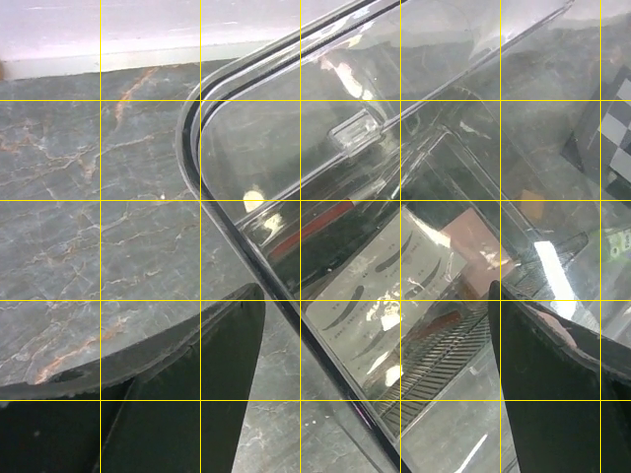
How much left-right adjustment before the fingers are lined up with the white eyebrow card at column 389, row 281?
0.008 metres to the right.
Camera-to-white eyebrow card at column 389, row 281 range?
0.300 metres.
